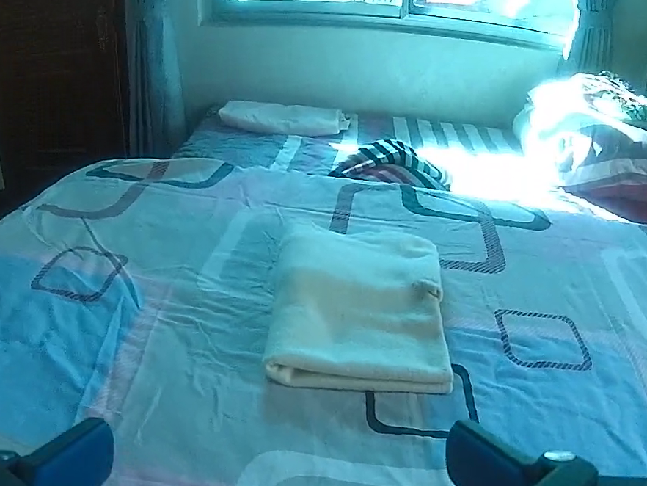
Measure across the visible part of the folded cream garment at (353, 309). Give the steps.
Actual size ≈ 18.1 cm
Edges: (272, 304), (442, 315)
Apparent size = √((442 − 272)² + (315 − 304)²) = 170 px
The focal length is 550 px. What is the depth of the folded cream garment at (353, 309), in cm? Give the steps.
Depth = focal length × actual size / apparent size = 550 × 18.1 / 170 = 58.6 cm
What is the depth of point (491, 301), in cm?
65.1
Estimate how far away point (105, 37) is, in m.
2.243
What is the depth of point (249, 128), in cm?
205.9
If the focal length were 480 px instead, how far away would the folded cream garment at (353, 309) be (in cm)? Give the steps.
Depth = focal length × actual size / apparent size = 480 × 18.1 / 170 = 51.1 cm
